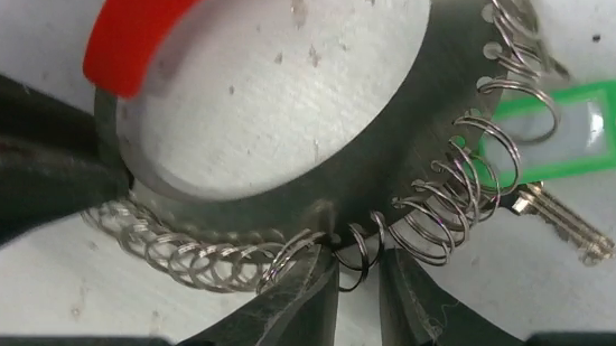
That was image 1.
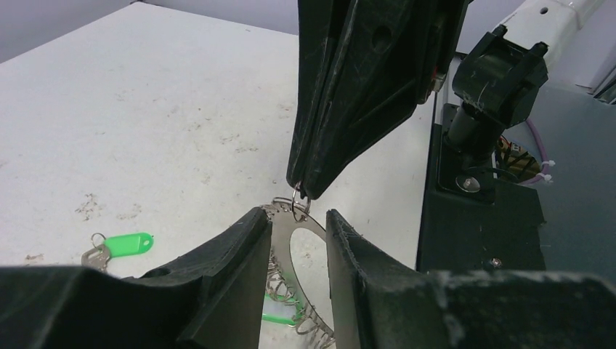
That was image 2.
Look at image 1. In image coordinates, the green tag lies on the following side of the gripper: right.
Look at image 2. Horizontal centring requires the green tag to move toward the right.
